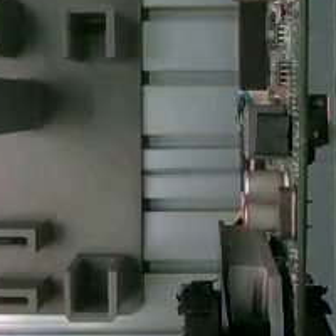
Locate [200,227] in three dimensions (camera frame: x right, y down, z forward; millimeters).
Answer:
(21, 37, 419)

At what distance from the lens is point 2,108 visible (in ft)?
1.090

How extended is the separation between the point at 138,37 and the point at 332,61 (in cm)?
19.0

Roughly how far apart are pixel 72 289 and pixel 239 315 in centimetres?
26.6

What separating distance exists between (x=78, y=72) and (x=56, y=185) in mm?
71

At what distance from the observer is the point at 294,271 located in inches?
5.18

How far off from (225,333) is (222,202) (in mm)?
284

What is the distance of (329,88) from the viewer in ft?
0.789

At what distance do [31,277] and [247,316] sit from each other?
1.025 ft

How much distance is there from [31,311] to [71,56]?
0.154 m

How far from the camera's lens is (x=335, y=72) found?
0.780ft

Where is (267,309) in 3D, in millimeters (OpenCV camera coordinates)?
(20, 28, 131)

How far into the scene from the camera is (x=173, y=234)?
422 mm

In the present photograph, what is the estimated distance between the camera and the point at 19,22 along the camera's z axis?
408mm

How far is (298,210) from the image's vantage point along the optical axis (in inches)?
5.27

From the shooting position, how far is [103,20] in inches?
15.21

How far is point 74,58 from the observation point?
382mm

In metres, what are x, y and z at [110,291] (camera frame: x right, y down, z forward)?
(-0.032, 0.070, 0.386)
